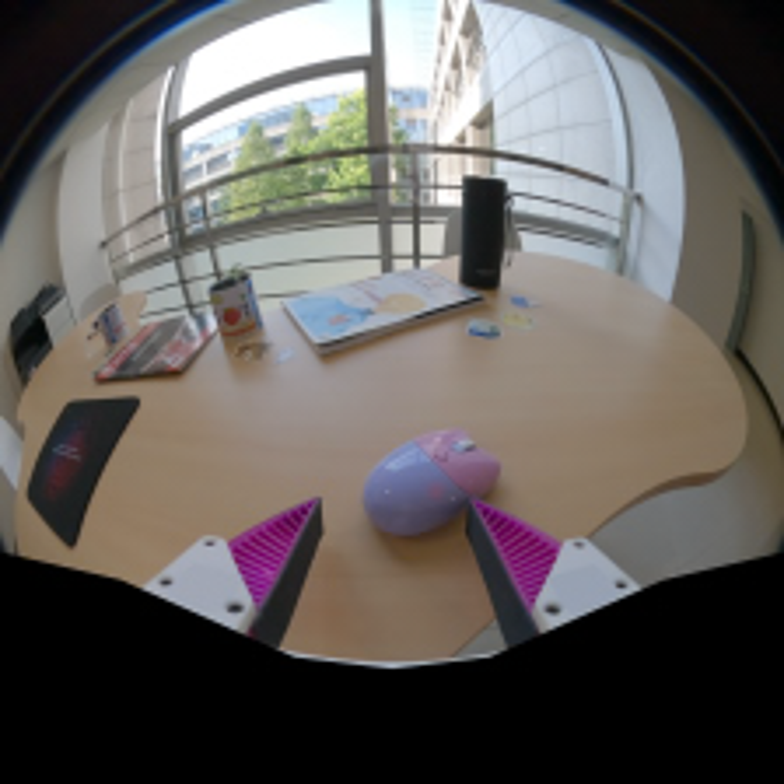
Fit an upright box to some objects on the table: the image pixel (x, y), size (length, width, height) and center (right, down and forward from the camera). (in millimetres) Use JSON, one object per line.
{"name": "purple and pink computer mouse", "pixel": [421, 484], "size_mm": [89, 55, 41], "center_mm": [26, 64, 199]}

